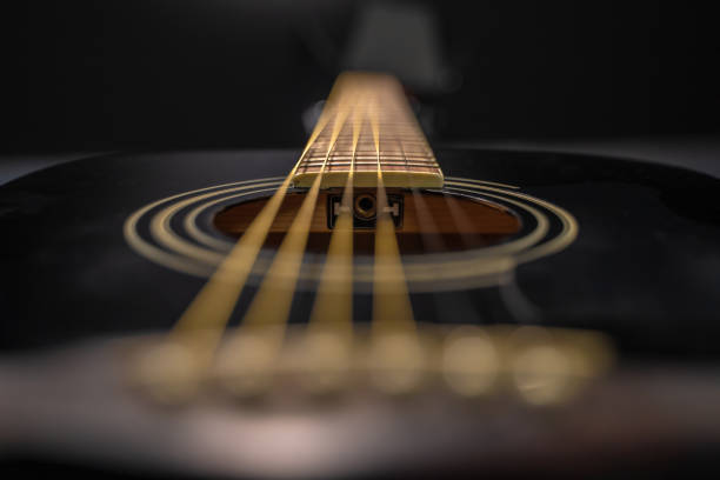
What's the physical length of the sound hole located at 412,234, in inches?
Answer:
Approx. 4.1 inches
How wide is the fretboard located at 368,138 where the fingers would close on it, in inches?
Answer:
Approx. 2.0 inches
